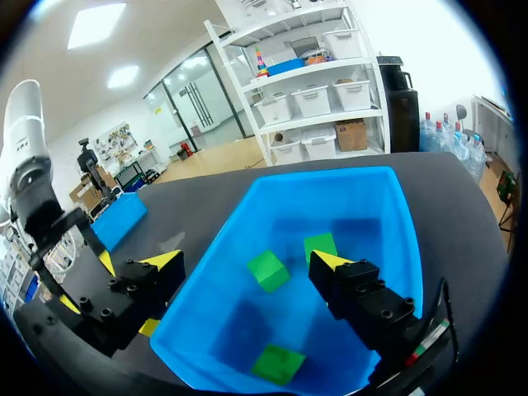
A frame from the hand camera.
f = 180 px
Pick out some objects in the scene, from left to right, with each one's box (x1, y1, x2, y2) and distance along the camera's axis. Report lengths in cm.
blue plastic bin: [92, 193, 148, 252], 38.0 cm
blue plastic bin: [151, 167, 422, 396], 14.2 cm
white metal shelf: [242, 57, 372, 92], 115.9 cm
green cube: [248, 251, 290, 293], 15.7 cm
white storage bin: [255, 94, 293, 125], 131.3 cm
white metal shelf: [259, 109, 383, 135], 125.0 cm
blue plastic bin: [267, 59, 304, 76], 102.5 cm
white storage bin: [271, 130, 304, 164], 146.6 cm
white storage bin: [292, 86, 331, 117], 113.0 cm
white storage bin: [301, 125, 337, 160], 128.8 cm
green cube: [304, 233, 337, 265], 15.1 cm
white storage bin: [333, 80, 371, 111], 95.8 cm
cardboard box: [335, 119, 367, 152], 125.7 cm

